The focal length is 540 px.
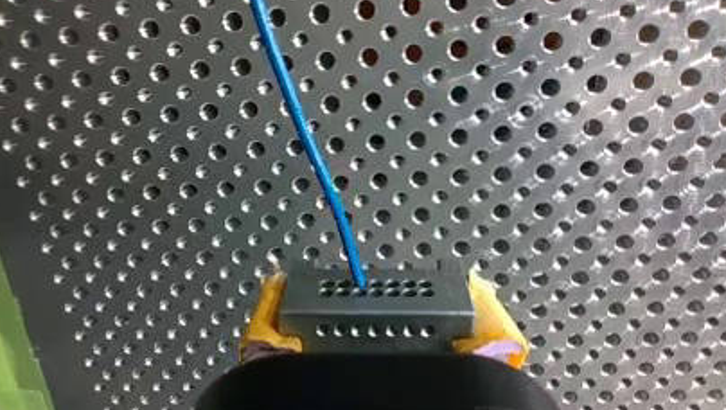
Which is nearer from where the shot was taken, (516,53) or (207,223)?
(516,53)

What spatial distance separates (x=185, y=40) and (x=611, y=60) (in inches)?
7.58

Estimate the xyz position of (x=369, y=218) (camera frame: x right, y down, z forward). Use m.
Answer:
(0.003, 0.007, 0.282)

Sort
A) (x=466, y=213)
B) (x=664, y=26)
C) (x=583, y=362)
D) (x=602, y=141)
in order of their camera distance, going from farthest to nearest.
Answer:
(x=583, y=362) > (x=466, y=213) > (x=602, y=141) > (x=664, y=26)

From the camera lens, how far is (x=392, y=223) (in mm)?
282

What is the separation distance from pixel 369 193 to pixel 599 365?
16.5cm

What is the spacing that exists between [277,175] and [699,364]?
0.833ft

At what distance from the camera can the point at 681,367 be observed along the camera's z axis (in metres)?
0.304

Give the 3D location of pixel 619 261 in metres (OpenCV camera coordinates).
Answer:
(0.132, 0.029, 0.278)

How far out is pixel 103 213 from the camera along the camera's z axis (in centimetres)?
29.8

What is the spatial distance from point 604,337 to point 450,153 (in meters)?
0.137

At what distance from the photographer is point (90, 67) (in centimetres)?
26.4

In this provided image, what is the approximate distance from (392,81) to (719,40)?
0.141 metres

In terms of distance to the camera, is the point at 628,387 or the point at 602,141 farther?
the point at 628,387

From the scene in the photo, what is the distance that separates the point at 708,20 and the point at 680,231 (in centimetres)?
9.9

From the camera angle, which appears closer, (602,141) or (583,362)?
(602,141)

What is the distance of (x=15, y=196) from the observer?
0.976 ft

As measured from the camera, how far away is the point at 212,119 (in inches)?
10.67

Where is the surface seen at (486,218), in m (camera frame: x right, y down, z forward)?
(0.063, 0.007, 0.275)

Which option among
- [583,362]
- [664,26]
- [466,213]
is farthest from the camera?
[583,362]

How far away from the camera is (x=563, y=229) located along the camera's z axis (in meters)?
0.275

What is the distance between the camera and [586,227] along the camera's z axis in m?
0.272

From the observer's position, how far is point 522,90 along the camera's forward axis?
9.79 inches
